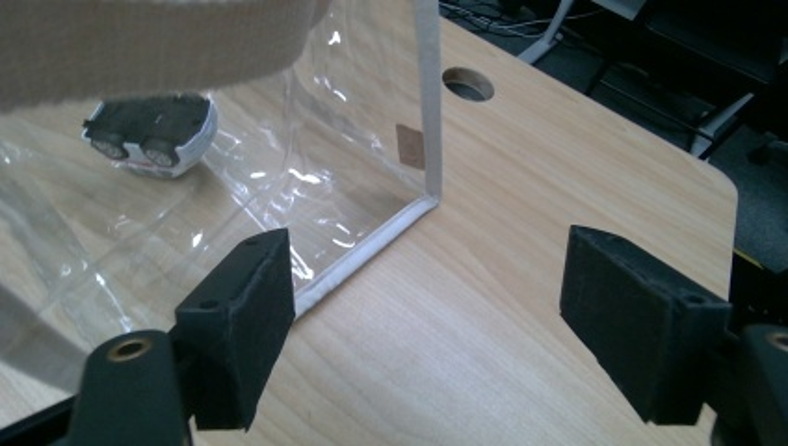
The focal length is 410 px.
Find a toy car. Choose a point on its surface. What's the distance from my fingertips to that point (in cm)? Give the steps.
Where the fingertips would meet: pixel (425, 246), depth ≈ 11.2 cm
Toy car: pixel (151, 132), depth ≈ 20.3 cm
Ahead = object depth - fingertip depth = 20.3 - 11.2 = 9.1 cm
Right of the fingertips ≈ -13.1 cm
Down from the fingertips ≈ -5.2 cm
Straight-line distance = √(ahead² + right² + down²) = √(9.1² + (-13.1)² + (-5.2)²) = 16.8 cm
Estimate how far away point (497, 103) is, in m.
0.354
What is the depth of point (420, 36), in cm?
18.6
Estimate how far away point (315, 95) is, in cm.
30.5
